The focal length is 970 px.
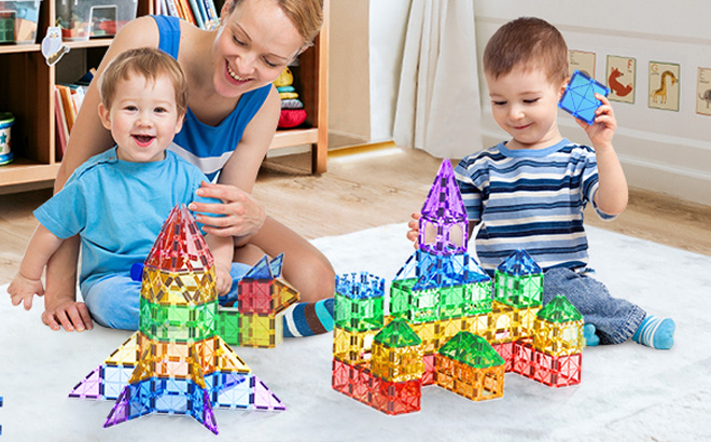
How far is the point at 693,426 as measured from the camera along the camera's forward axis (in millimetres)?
1341

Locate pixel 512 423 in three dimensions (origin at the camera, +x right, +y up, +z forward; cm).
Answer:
(21, -28, 133)

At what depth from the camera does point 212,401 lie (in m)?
1.31

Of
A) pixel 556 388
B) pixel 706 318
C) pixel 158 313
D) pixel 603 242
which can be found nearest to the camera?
pixel 158 313

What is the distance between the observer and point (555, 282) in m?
1.66

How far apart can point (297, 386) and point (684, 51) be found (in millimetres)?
1868

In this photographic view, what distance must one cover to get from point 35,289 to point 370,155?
6.38ft

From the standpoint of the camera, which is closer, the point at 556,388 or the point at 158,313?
the point at 158,313

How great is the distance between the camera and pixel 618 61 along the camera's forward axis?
117 inches

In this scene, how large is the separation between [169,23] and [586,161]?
77cm

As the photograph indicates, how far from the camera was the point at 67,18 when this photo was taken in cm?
256

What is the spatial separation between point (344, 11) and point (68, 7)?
1139mm

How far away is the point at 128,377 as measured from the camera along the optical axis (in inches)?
51.8

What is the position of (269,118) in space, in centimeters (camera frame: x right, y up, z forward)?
(-16, 19, 178)

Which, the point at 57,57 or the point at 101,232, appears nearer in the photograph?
the point at 101,232

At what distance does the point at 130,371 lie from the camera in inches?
51.5

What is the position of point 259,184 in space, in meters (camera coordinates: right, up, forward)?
(-0.29, 0.11, 2.97)

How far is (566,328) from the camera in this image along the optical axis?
1396 millimetres

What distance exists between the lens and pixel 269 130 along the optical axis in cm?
178

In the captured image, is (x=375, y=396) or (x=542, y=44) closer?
(x=375, y=396)

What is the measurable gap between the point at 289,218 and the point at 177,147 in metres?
0.85

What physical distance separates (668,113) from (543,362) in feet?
5.45

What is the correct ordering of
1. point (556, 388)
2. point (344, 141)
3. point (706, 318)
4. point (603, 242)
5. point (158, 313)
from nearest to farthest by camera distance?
1. point (158, 313)
2. point (556, 388)
3. point (706, 318)
4. point (603, 242)
5. point (344, 141)
